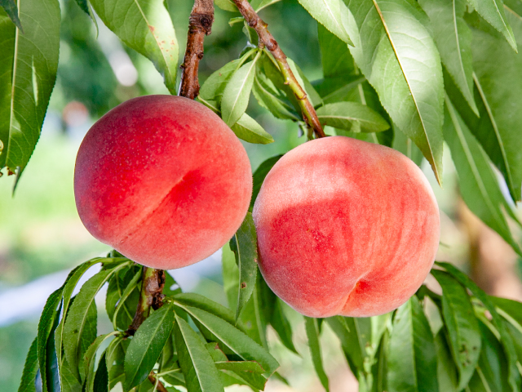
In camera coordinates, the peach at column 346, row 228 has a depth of 0.267 metres.
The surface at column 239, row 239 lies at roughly 0.281 metres from the camera.
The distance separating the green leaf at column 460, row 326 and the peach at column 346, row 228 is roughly 0.138 metres.
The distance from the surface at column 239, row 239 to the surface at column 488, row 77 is 0.169 metres.
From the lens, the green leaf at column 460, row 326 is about 0.367 metres away.
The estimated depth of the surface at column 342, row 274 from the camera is 0.271 metres.
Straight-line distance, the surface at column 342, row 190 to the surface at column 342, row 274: 0.034 metres.
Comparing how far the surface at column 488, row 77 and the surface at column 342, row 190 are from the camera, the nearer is the surface at column 342, row 190.
